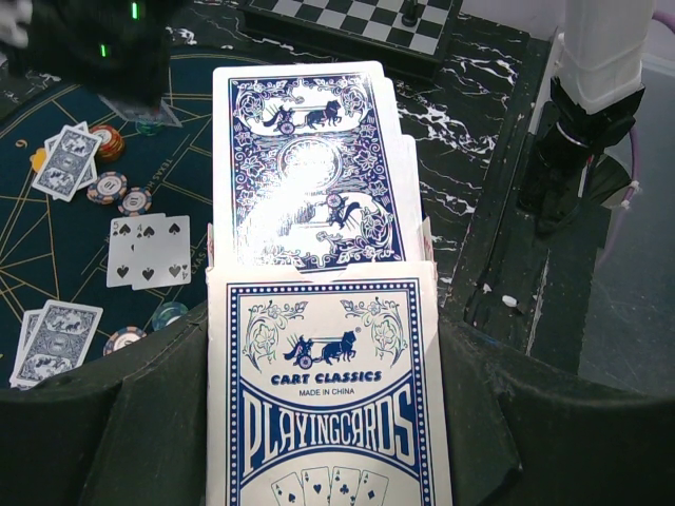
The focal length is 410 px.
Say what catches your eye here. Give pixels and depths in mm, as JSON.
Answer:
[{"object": "white-blue playing card box", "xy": [329, 390], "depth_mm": 111}]

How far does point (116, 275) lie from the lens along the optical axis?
17.99 inches

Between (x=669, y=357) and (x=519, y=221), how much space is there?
8.58 inches

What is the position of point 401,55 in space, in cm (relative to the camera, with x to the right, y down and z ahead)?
(10.3, -28.9, 58.9)

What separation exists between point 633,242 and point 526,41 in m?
0.373

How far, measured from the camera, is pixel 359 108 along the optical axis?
14.8cm

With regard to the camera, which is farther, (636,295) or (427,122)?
(427,122)

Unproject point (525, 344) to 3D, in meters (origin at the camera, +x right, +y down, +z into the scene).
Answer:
(0.214, 0.096, 0.449)

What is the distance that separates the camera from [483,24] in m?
0.679

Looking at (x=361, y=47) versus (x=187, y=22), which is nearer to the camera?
(x=361, y=47)

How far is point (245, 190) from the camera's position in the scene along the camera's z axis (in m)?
0.133

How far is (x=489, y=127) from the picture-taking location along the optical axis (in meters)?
0.584

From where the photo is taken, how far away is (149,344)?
0.315ft

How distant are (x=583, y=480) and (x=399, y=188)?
11.4cm

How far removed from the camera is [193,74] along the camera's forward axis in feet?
1.950

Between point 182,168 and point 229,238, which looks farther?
point 182,168

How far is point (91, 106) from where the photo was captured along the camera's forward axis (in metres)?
0.561

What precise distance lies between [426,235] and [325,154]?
44mm
